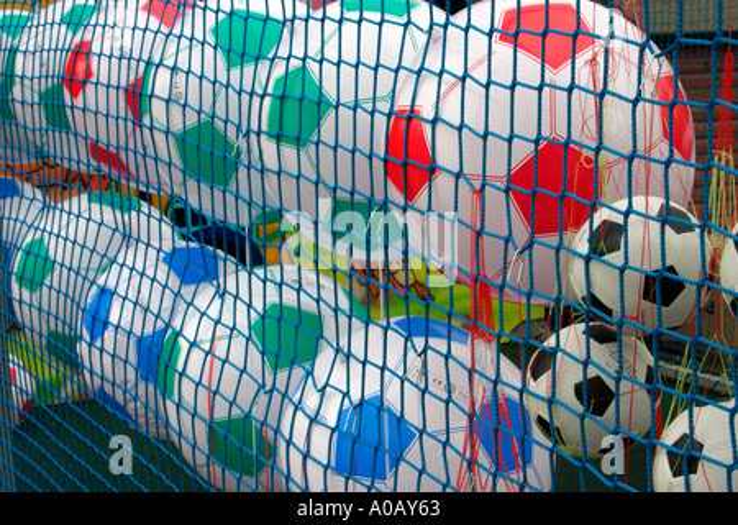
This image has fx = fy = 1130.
Quick question, how long is the blue and white ball at <412, 417>?

40 cm

When you look at this picture and think about how far things are from the camera, which would you say is nearer, the black and white soccer ball at <640, 264> or the green and white ball at <246, 368>?

the black and white soccer ball

Hey, how wide's the black and white soccer ball at <640, 264>?

20 cm

